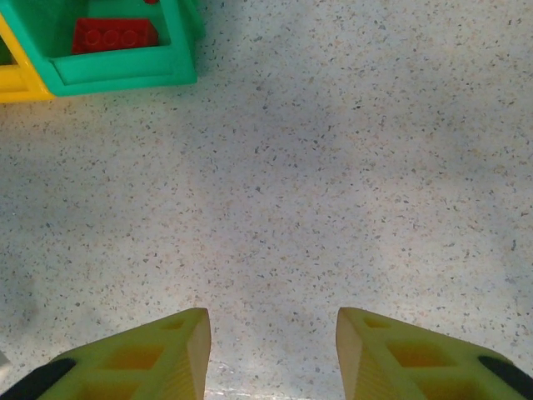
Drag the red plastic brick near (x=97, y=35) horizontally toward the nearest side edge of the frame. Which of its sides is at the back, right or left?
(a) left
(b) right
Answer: b
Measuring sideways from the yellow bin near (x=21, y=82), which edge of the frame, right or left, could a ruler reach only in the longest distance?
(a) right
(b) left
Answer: a
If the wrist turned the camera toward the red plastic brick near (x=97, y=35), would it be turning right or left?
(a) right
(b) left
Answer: b
